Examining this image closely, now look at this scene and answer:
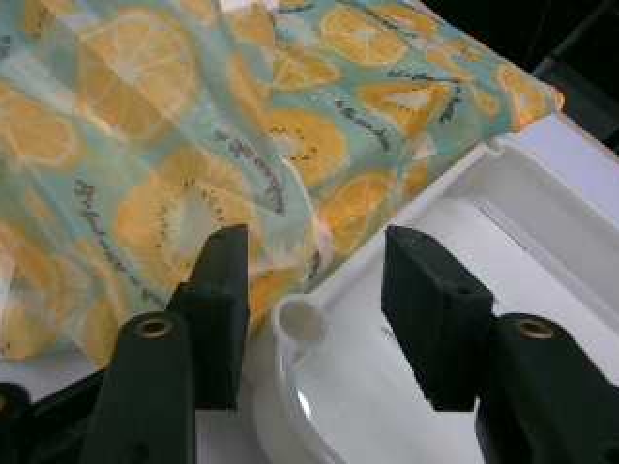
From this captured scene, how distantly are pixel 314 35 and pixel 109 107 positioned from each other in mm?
125

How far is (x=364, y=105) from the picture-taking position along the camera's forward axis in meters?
0.181

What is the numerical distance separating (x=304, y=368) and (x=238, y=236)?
7.9 cm

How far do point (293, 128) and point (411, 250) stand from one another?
0.092 meters

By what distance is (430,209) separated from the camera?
0.229m

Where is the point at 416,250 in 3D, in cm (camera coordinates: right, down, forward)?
(2.2, 0.4, 8.8)

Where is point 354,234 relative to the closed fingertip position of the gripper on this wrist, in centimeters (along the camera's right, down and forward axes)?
(1.6, -0.5, 4.6)

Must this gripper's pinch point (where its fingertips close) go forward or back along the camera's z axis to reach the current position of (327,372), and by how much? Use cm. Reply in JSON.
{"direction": "forward", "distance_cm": 4.2}

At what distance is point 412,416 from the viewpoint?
0.518ft

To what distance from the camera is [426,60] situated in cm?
22.2

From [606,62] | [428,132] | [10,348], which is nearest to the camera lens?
[10,348]

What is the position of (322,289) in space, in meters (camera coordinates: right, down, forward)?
(0.004, 0.018, 0.135)

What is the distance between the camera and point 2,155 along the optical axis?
0.126 m

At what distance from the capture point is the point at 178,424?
0.049 metres

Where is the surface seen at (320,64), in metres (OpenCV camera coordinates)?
(0.005, -0.080, 0.201)

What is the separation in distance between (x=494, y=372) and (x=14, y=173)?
5.43 inches

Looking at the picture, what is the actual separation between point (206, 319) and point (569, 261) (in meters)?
0.236

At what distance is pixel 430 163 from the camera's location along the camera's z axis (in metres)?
0.197

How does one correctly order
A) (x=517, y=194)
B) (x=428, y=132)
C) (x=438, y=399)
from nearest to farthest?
(x=438, y=399)
(x=428, y=132)
(x=517, y=194)

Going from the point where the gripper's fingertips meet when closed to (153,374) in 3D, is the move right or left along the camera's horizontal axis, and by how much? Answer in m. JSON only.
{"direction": "left", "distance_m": 0.022}

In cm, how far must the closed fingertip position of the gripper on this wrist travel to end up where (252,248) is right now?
2.3

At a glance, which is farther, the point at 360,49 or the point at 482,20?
the point at 482,20

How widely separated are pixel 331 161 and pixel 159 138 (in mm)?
62

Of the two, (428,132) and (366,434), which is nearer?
(366,434)

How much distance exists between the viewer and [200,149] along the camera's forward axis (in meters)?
0.131

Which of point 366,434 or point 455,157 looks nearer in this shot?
point 366,434

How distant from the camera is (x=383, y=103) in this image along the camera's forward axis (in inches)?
7.29
